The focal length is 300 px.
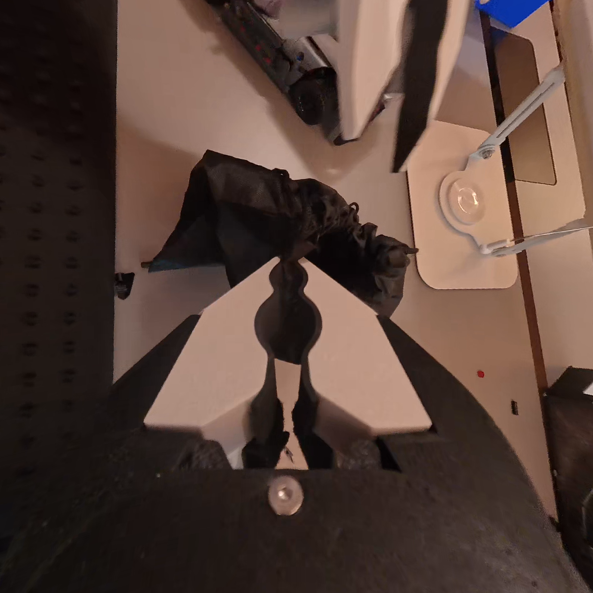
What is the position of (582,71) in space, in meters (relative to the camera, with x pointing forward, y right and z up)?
(0.234, 0.222, 0.176)

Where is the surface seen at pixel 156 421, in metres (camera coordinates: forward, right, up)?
(0.064, -0.030, -0.027)

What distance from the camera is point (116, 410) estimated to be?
0.066 m

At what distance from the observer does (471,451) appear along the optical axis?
62mm

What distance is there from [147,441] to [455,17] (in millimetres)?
196

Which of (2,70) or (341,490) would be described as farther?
(2,70)

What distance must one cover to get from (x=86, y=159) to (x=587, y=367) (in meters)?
0.667

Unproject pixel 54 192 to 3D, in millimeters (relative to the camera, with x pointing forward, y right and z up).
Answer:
(229, -190, 83)

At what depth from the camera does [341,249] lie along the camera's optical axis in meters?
0.145

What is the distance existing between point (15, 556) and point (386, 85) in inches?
5.86

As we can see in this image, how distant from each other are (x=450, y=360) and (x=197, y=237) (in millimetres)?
332

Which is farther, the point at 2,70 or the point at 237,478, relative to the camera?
the point at 2,70

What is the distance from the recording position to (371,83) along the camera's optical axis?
0.104 metres

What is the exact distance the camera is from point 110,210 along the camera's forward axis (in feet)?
0.818

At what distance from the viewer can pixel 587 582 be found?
37.5 cm

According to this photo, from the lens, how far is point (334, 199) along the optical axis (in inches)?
5.70

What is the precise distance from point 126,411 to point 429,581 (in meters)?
0.062

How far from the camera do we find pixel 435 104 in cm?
13.2

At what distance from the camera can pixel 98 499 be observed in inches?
2.05
